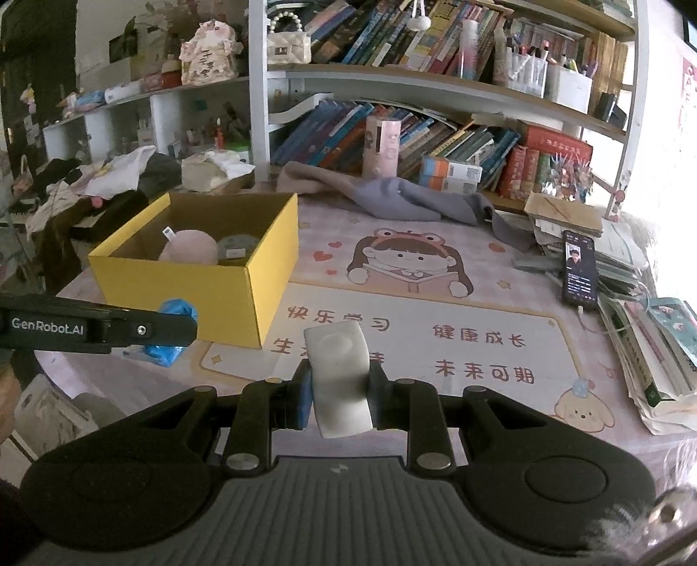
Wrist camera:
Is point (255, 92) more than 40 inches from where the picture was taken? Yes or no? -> No
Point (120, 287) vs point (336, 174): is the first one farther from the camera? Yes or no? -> No
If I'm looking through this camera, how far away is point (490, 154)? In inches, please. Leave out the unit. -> 28.3
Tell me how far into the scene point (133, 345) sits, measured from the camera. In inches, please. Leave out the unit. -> 5.7
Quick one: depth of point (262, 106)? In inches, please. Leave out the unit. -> 27.3
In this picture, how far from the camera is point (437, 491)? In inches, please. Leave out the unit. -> 1.9
